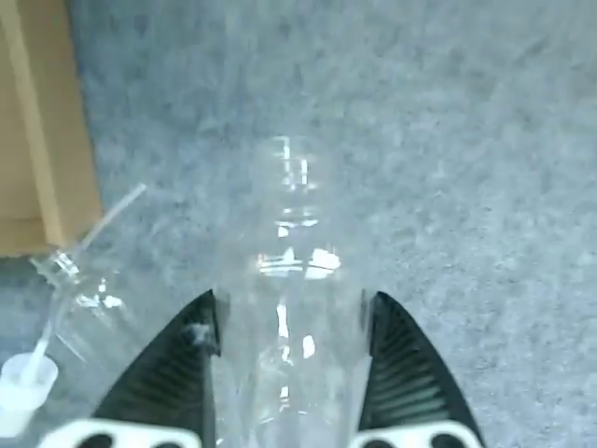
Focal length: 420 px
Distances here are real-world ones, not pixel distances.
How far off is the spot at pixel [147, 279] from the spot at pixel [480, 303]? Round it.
16 cm
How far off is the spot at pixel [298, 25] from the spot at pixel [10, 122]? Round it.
13 cm
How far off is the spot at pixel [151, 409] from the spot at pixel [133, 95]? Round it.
14 cm
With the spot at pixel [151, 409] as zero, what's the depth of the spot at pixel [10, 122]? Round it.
9 cm
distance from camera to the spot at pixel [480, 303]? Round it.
21 cm
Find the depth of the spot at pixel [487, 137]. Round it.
19 cm
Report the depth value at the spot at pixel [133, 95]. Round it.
18 cm
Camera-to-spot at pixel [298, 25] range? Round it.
17 cm
